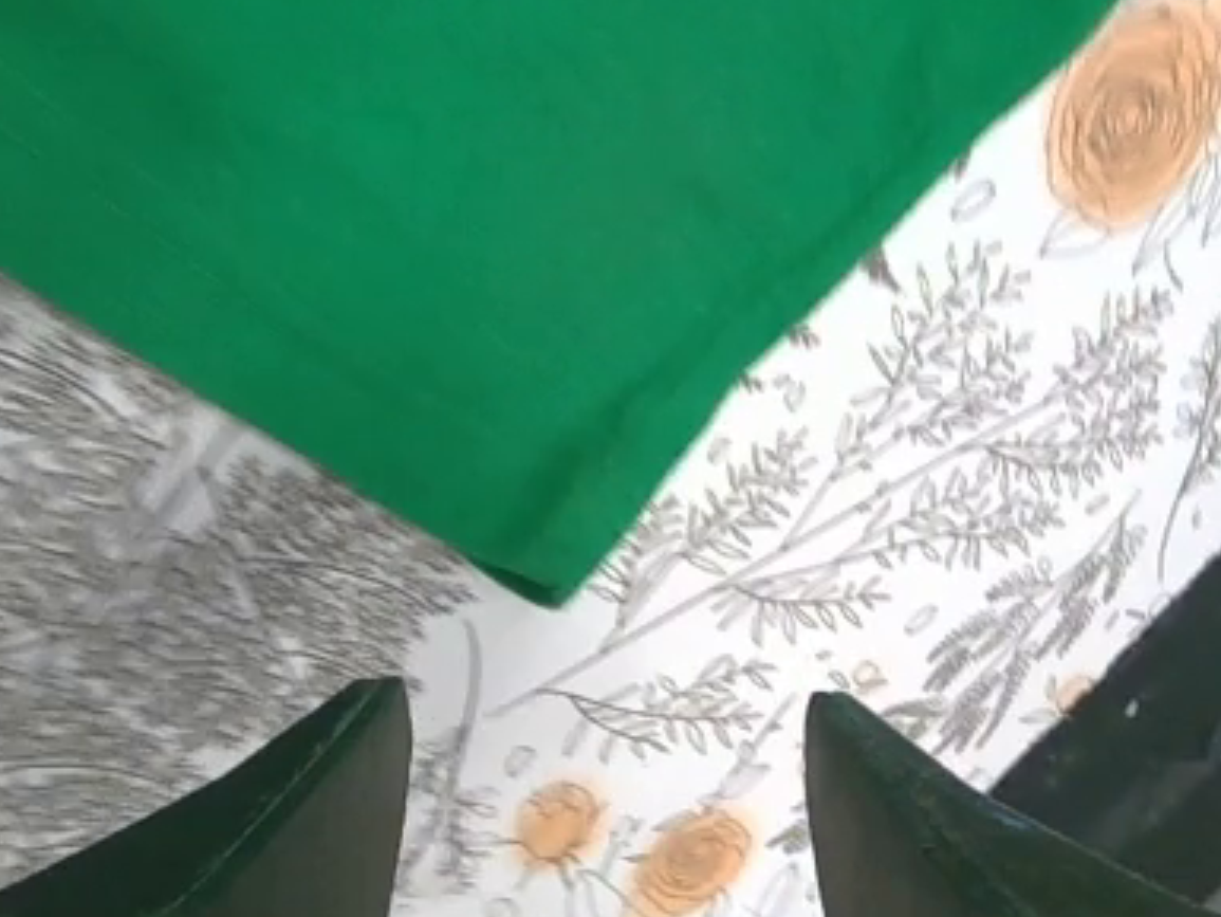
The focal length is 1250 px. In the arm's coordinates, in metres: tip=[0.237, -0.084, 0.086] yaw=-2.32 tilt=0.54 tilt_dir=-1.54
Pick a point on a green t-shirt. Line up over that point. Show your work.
Green t-shirt: pixel (458, 122)
Where the gripper would land: (448, 493)
Offset right in the picture ≈ 0.006 m
Offset up in the picture ≈ 0.057 m
Picture right, in the arm's axes = (cos(yaw), sin(yaw)) = (cos(-2.32), sin(-2.32)) = (-0.681, -0.732)
Picture up, in the arm's axes = (-sin(yaw), cos(yaw)) = (0.732, -0.681)
Move = offset right · picture right + offset up · picture up = 0.006 · (-0.681, -0.732) + 0.057 · (0.732, -0.681) = (0.038, -0.043) m
New position = tip + move = (0.237, -0.084) + (0.038, -0.043) = (0.275, -0.127) m
Length of the move = √(0.038² + (-0.043)²) = 0.057 m
Lined up to begin with (within 0.02 m)? 0.057 ≥ 0.02, so no
